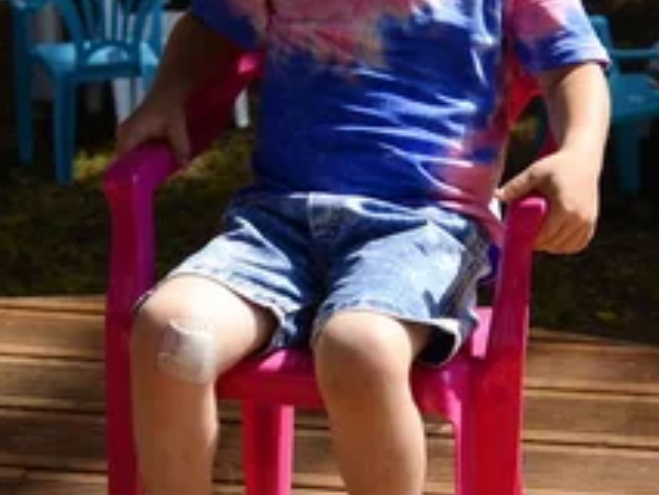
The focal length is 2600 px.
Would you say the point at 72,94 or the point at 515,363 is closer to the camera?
the point at 515,363

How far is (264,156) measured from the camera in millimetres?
3413

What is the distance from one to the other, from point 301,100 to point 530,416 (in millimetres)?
987

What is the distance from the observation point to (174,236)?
7502 millimetres

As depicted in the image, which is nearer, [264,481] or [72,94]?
[264,481]

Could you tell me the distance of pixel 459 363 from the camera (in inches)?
125

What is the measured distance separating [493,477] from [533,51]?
0.58 m

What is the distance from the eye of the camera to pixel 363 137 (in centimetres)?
331

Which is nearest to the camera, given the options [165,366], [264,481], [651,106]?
[165,366]

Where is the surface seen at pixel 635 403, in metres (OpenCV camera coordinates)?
(0.50, 0.25, 4.22)

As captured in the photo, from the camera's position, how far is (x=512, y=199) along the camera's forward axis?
3111 mm

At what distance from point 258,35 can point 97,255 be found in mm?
3939

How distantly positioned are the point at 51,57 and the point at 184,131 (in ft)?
15.7

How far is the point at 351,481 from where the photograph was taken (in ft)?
10.1

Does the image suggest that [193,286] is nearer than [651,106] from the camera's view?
Yes

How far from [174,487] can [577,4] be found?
2.73ft

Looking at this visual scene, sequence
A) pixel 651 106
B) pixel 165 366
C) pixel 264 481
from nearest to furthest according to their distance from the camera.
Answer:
pixel 165 366, pixel 264 481, pixel 651 106

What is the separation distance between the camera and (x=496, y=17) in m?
3.39

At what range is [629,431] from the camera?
410cm

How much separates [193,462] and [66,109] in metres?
5.05

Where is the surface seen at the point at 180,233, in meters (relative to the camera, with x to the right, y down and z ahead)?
(-0.43, -0.04, 7.52)

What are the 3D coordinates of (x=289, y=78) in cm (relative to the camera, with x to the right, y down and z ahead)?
(-5, -22, 339)

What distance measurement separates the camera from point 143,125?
3378mm
